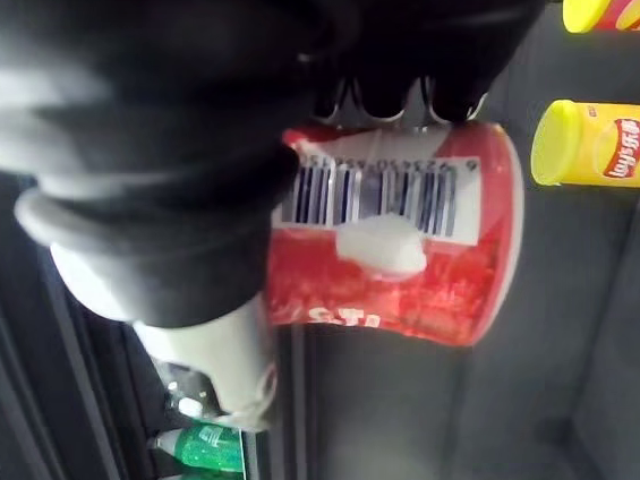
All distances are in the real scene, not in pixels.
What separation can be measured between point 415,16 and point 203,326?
0.075m

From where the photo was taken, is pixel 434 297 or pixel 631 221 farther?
pixel 631 221

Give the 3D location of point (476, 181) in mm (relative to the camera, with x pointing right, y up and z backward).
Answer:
(39, 15, -85)

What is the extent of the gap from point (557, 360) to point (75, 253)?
0.650m

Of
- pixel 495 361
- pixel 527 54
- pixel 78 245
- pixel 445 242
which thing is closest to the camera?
pixel 78 245

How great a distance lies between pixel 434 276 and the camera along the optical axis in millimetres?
86

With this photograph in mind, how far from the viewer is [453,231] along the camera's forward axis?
85mm

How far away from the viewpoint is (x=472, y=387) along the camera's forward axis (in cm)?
56.2

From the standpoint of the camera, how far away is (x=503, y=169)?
85 mm

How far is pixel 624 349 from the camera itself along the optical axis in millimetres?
460

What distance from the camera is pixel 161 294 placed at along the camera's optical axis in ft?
0.209

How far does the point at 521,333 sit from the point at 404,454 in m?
0.306

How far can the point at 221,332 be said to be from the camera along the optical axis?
0.238ft

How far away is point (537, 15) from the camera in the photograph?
0.228 feet

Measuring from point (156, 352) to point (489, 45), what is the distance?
0.327 feet

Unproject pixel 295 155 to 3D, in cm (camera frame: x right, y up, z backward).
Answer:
(-0.5, 1.8, -7.2)

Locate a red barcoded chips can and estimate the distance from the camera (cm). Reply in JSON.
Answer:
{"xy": [395, 284], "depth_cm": 8.7}
